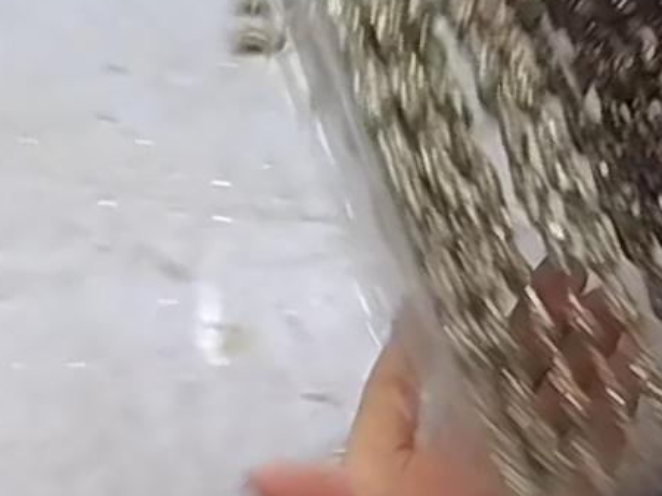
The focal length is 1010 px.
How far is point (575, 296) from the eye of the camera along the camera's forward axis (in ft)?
0.875

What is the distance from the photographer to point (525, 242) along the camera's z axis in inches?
10.59

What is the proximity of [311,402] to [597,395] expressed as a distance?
0.156 m

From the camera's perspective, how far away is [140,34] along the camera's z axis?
0.493 m

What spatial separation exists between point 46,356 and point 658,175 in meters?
0.249

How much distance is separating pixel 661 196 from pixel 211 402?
195 mm

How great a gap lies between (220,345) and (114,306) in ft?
0.155

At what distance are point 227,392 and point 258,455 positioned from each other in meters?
0.030

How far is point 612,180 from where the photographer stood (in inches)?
11.19

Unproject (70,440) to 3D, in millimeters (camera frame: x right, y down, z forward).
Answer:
(-95, 72, 399)

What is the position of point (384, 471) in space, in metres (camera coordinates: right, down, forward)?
(0.015, 0.063, 0.286)

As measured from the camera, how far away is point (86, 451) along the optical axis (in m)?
0.396

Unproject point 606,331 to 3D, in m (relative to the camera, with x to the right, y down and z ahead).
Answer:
(0.074, 0.023, 0.265)

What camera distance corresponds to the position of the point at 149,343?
16.36 inches

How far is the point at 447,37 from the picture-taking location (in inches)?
11.25

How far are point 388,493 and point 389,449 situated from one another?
0.49 inches

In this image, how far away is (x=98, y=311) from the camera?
424 millimetres

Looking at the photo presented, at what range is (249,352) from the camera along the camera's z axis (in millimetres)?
408
